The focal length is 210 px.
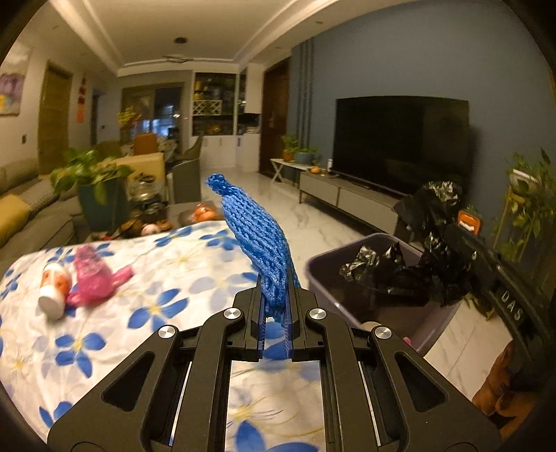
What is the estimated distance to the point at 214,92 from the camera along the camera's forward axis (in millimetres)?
4102

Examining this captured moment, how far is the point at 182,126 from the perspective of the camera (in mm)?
4119

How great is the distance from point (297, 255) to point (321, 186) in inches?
36.03

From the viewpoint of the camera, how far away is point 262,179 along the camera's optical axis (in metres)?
3.73

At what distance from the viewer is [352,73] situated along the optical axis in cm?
180.4

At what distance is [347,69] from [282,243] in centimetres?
258.0

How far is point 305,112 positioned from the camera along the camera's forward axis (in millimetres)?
2769

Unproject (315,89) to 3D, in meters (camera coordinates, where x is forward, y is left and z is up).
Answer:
(2.459, -0.540, 1.811)

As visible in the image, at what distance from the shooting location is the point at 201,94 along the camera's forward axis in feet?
13.14

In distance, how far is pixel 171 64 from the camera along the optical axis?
328.7 cm

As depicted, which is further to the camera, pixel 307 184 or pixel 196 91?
pixel 196 91

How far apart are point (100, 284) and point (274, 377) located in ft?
0.98

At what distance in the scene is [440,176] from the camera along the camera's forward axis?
116.5cm

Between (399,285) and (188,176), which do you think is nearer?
(399,285)

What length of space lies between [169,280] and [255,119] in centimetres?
461.8

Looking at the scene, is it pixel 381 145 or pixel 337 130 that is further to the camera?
pixel 337 130

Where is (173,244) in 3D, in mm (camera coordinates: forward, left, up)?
(424, 224, -49)

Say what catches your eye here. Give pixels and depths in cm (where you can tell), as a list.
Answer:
- bin [435,322]
- blue foam net [258,240]
- small bottle [52,290]
- pink wrapper [91,274]
- flowered worktop [146,313]: 24.6 cm
